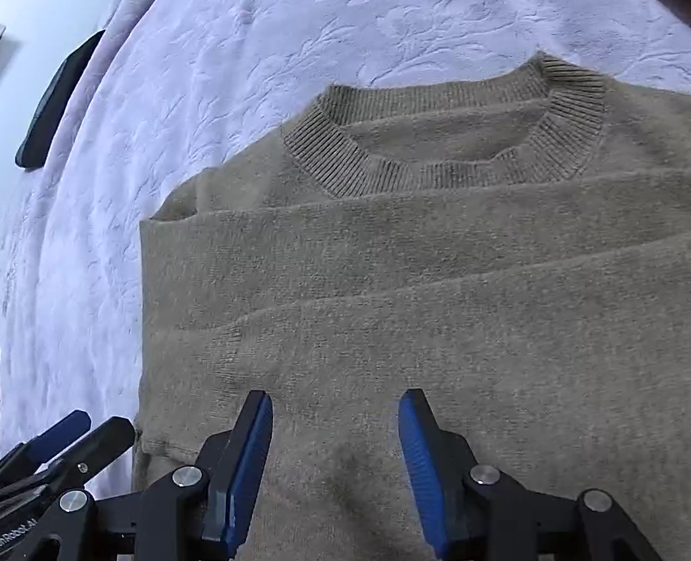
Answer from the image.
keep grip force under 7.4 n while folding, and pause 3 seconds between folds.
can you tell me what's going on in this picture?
a brownish-grey sweater is lying folded on a pale textured cloth, with black gripper fingers reaching in from the bottom.
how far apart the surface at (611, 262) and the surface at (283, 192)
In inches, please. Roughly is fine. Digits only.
6
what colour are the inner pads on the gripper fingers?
blue
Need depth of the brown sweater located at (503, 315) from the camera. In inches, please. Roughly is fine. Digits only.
5
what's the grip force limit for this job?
7.4 n
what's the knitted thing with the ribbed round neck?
a sweater
